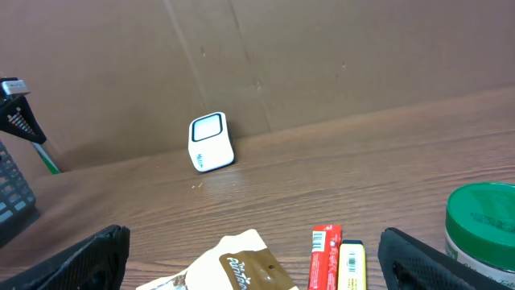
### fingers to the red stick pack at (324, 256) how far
Roughly 0.216 metres.

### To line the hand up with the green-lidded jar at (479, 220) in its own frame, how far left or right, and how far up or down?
Right: 0.155 metres / down: 0.051 metres.

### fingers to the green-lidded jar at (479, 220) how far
Roughly 0.178 metres.

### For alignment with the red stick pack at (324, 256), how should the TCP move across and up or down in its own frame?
Right: 0.073 metres / down: 0.154 metres.

